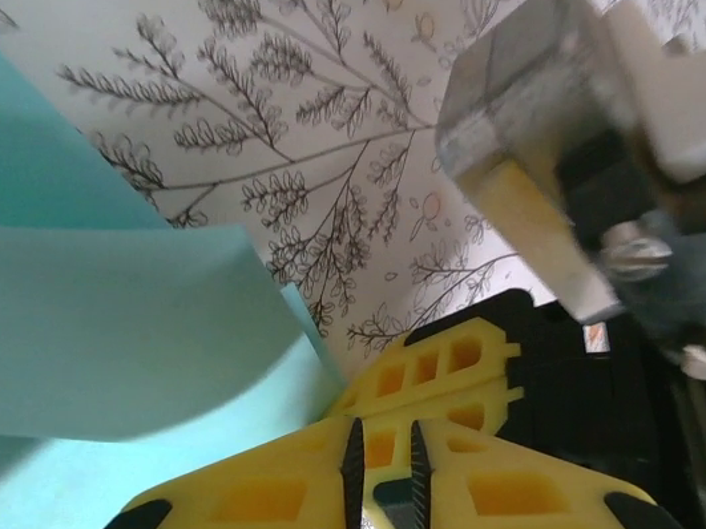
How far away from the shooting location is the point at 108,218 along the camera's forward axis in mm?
96

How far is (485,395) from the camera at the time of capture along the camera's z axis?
11.1cm

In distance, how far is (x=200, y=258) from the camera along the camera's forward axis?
10.8 centimetres

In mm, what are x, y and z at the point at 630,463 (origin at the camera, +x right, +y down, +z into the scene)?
(47, 34, 85)

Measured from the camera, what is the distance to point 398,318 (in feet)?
0.545

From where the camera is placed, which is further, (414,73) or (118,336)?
(414,73)

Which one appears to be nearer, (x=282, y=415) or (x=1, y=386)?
(x=1, y=386)

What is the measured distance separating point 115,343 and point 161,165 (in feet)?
0.115

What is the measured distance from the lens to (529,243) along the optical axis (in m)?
0.069

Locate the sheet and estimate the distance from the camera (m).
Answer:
[83,318], 0.093 m

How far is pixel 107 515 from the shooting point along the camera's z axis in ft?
0.354

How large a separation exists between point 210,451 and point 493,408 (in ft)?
0.214

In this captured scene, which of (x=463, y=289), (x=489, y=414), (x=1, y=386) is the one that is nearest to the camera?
(x=1, y=386)

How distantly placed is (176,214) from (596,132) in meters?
0.082

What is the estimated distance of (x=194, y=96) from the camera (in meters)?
0.105

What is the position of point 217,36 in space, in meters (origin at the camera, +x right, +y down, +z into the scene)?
(-0.028, -0.047, 0.106)

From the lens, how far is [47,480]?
0.323ft

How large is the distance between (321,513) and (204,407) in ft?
0.203
